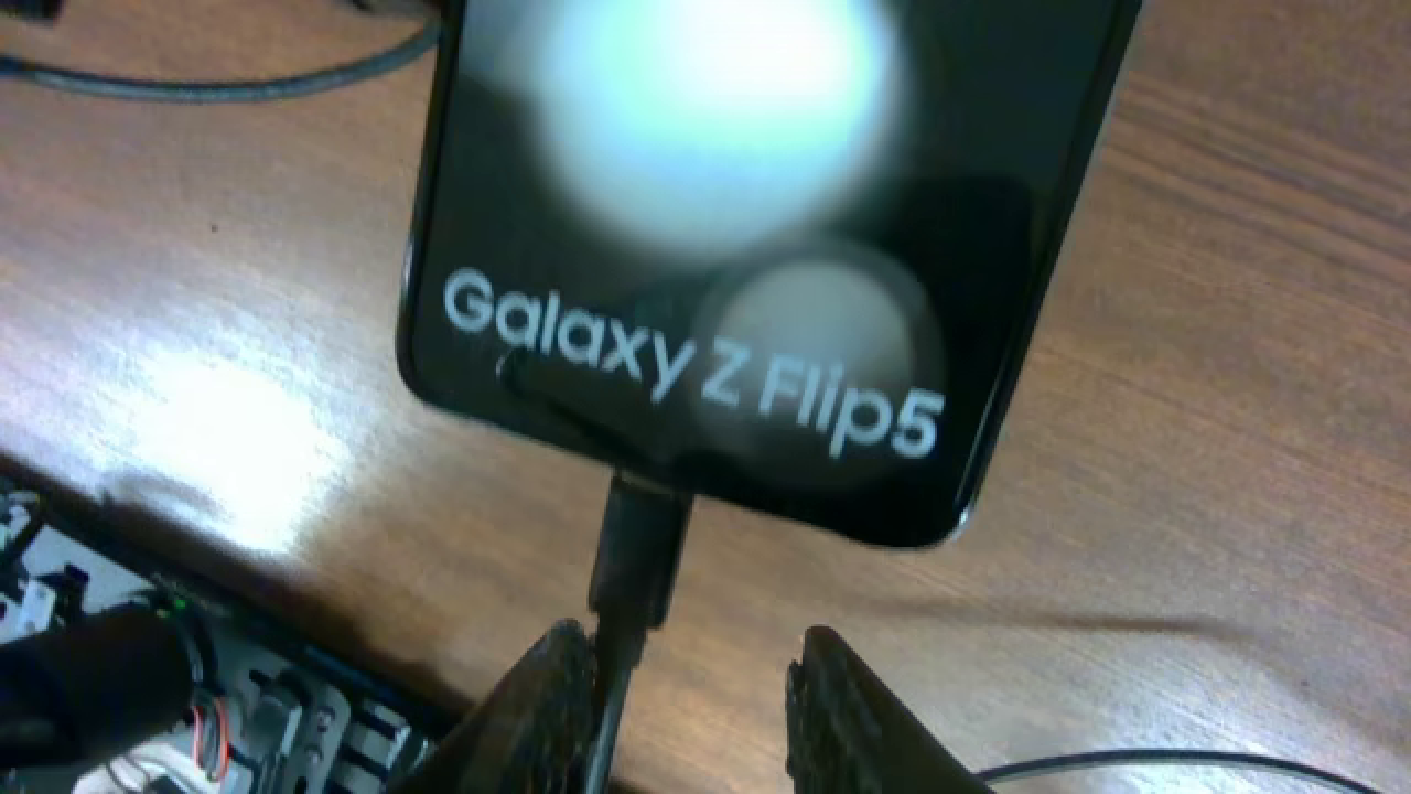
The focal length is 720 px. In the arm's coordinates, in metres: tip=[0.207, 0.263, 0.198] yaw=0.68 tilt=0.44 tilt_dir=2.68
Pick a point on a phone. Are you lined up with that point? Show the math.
Phone: at (746, 195)
Where the gripper would land: (798, 464)
Offset right in the picture ≈ 0.008 m (as if seen from straight overhead; perspective puts the point's pixel left of the landing spot)
Offset up in the picture ≈ 0.056 m
Picture right, in the arm's axes = (cos(yaw), sin(yaw)) = (cos(0.68), sin(0.68)) = (0.778, 0.629)
Picture up, in the arm's axes = (-sin(yaw), cos(yaw)) = (-0.629, 0.778)
Move = offset right · picture right + offset up · picture up = 0.008 · (0.778, 0.629) + 0.056 · (-0.629, 0.778) = (-0.029, 0.049) m
New position = tip + move = (0.207, 0.263) + (-0.029, 0.049) = (0.178, 0.312) m
Distance to move = √((-0.029)² + 0.049²) = 0.057 m
Lined up (within 0.02 m)? 0.057 ≥ 0.02, so no
